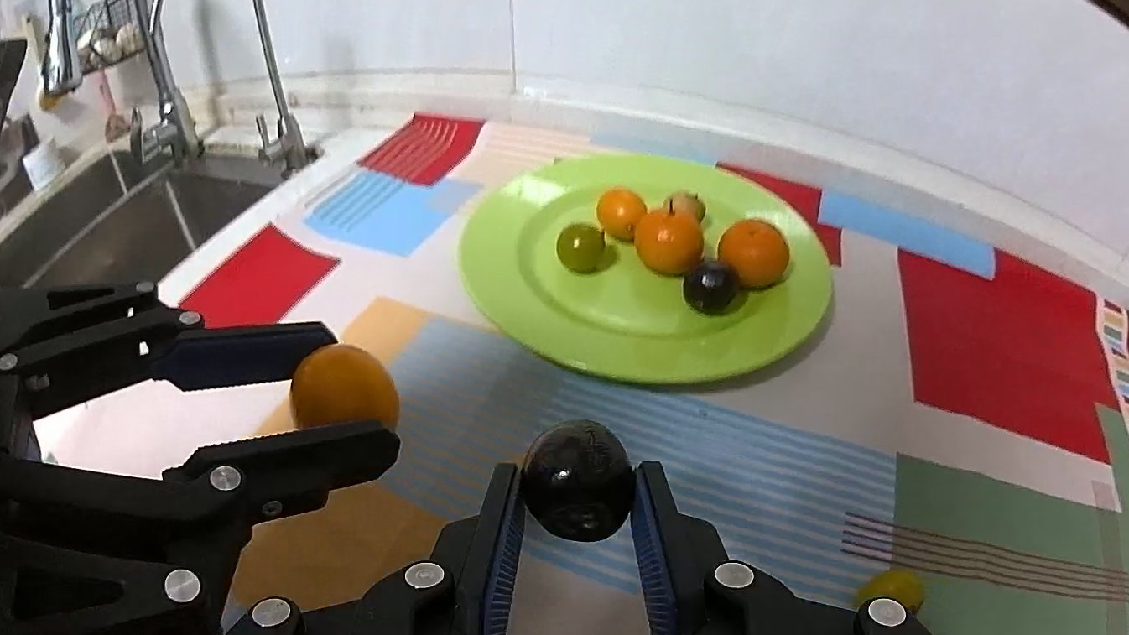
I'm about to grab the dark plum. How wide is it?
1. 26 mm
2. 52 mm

1

